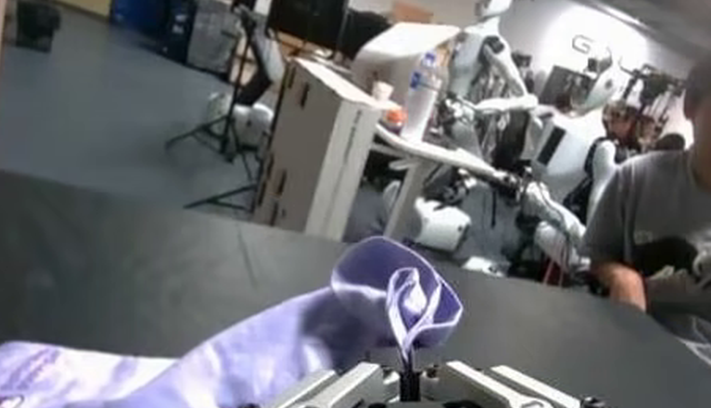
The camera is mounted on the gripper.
farther target (point (547,144), point (489,284)): Point (547,144)
point (547,144) / point (494,177) distance: 0.54 m
point (212,298) depth value: 0.46 m
more remote of point (543,32) and point (491,82): Point (543,32)
point (204,155) observed depth: 3.44 m
